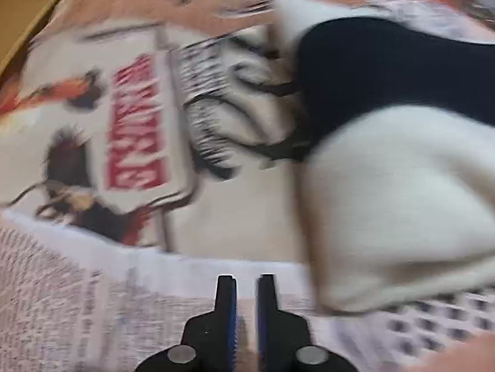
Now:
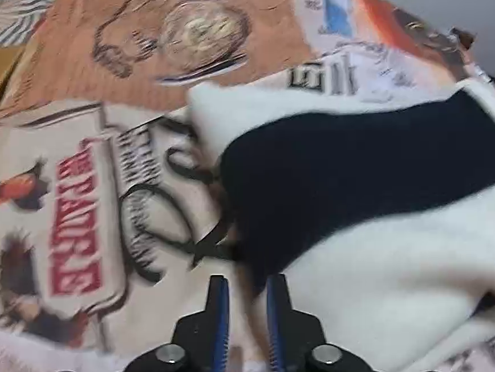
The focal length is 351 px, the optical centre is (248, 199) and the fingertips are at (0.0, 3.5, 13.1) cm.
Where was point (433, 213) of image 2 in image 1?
out of view
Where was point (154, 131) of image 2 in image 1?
[220, 47]
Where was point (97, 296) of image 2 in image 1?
[160, 191]
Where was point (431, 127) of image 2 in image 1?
out of view
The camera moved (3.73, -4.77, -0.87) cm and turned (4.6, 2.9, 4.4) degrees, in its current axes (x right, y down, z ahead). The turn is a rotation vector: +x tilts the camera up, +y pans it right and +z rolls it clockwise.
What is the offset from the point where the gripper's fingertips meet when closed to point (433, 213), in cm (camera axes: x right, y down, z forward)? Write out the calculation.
Same point in image 1: out of view, so can't triangulate
Depth ≈ 17.4 cm
Right of the camera ≈ 10.2 cm
Down from the camera ≈ 0.8 cm
Offset = (right, down, depth) − fingertips = (10.2, 0.8, 17.4) − (0.0, 3.5, 13.1) = (10.2, -2.7, 4.3) cm
Would closing now pinch that exact spot? no
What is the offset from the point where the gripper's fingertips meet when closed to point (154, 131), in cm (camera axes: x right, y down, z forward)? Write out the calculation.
Same point in image 1: (220, 47)
Lens distortion: too large to triangulate
Depth ≈ 31.1 cm
Right of the camera ≈ -8.6 cm
Down from the camera ≈ -6.2 cm
Offset = (right, down, depth) − fingertips = (-8.6, -6.2, 31.1) − (0.0, 3.5, 13.1) = (-8.6, -9.7, 18.0) cm
Would closing now pinch that exact spot? no
